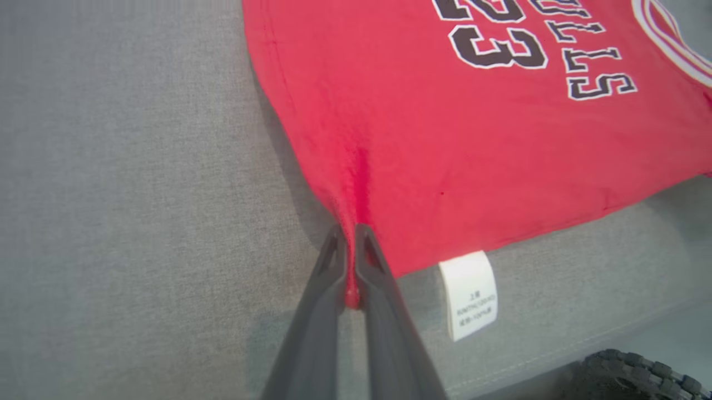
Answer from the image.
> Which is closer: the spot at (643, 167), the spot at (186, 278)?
the spot at (186, 278)
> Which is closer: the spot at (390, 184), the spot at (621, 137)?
the spot at (390, 184)
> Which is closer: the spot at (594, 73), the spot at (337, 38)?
the spot at (337, 38)
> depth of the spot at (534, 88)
19.1 centimeters
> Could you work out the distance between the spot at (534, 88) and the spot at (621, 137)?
7.5 centimeters
